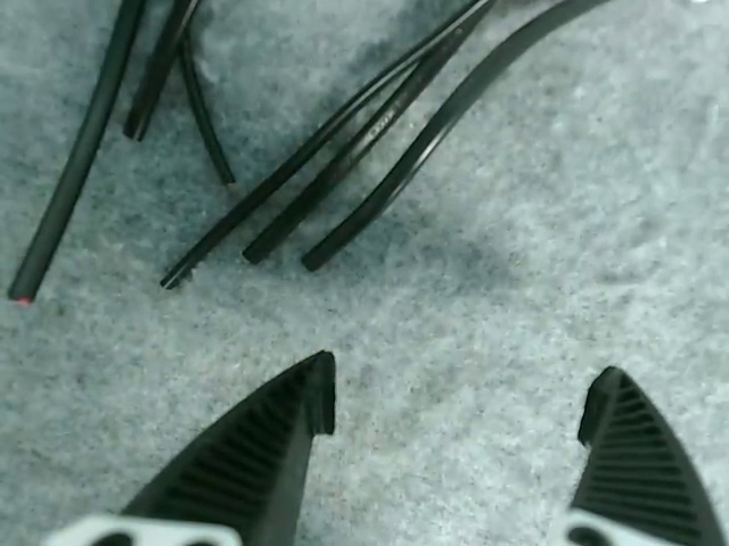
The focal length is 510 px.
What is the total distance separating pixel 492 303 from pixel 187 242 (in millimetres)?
90

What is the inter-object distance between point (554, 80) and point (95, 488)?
0.180m

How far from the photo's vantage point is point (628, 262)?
0.148 metres

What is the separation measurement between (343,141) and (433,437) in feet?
0.298

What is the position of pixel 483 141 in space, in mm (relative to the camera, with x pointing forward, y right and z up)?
(143, 30, 37)

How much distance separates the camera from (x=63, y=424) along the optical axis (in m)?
0.155

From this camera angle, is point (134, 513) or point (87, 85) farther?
point (87, 85)

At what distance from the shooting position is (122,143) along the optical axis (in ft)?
0.473

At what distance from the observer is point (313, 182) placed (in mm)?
140

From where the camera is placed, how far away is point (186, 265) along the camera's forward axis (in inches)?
5.75

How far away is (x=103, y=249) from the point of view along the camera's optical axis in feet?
0.485

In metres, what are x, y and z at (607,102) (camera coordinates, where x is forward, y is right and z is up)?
(0.142, 0.063, 0.047)

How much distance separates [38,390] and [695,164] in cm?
20.1

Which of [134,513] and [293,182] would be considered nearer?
[134,513]

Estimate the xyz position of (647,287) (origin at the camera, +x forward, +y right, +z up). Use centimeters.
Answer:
(14.9, 7.8, -0.4)

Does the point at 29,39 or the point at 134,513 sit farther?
the point at 29,39

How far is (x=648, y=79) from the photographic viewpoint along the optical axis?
0.464 ft

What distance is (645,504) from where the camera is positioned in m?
0.081

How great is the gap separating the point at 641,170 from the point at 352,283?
3.44 inches

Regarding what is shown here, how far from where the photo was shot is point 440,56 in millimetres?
132
